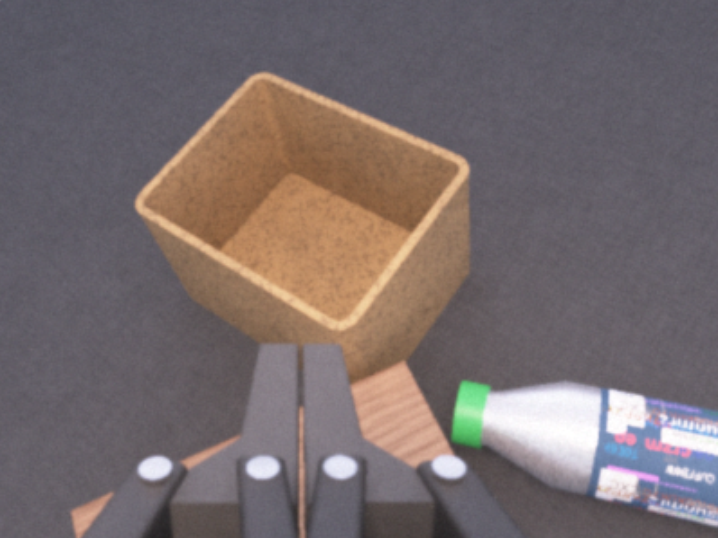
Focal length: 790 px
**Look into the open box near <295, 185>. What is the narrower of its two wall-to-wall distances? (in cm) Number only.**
10

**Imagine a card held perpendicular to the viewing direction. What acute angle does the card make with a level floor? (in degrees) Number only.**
31

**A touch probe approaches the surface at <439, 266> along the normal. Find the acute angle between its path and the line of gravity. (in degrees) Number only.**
90

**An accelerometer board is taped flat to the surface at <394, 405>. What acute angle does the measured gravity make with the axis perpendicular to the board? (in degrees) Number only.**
0

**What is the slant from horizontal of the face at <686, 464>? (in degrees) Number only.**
24

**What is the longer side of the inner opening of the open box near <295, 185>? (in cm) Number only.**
13

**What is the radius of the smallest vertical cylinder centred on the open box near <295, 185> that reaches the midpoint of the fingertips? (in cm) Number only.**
18

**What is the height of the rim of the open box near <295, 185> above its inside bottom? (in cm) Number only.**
9

